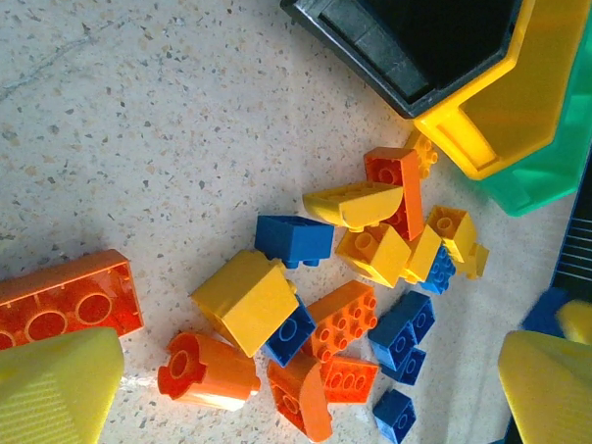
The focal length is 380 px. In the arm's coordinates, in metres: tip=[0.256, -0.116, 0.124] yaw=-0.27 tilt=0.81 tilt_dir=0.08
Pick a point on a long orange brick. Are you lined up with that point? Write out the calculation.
Long orange brick: at (59, 302)
Spot straight below the gripper: (134, 245)
Error right in the image ≈ -0.034 m
Error up in the image ≈ -0.011 m
Image right, in the arm's axes = (cos(yaw), sin(yaw)) = (cos(-0.27), sin(-0.27)) = (0.964, -0.267)
Image up, in the arm's axes = (-sin(yaw), cos(yaw)) = (0.267, 0.964)
Move = error right × image right + error up × image up = -0.034 × (0.964, -0.267) + (-0.011) × (0.267, 0.964) = (-0.036, -0.002) m
New position = tip + move = (0.256, -0.116) + (-0.036, -0.002) = (0.220, -0.118) m
Distance to move = √((-0.036)² + (-0.002)²) = 0.036 m
Lined up (within 0.02 m)? 0.036 ≥ 0.02, so no
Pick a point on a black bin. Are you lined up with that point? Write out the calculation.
Black bin: at (421, 23)
Spot straight below the gripper: (134, 245)
Error right in the image ≈ 0.194 m
Error up in the image ≈ 0.121 m
Image right, in the arm's axes = (cos(yaw), sin(yaw)) = (cos(-0.27), sin(-0.27)) = (0.964, -0.267)
Image up, in the arm's axes = (-sin(yaw), cos(yaw)) = (0.267, 0.964)
Move = error right × image right + error up × image up = 0.194 × (0.964, -0.267) + 0.121 × (0.267, 0.964) = (0.219, 0.065) m
New position = tip + move = (0.256, -0.116) + (0.219, 0.065) = (0.475, -0.051) m
Distance to move = √(0.219² + 0.065²) = 0.228 m
Lined up (within 0.02 m)? 0.228 ≥ 0.02, so no
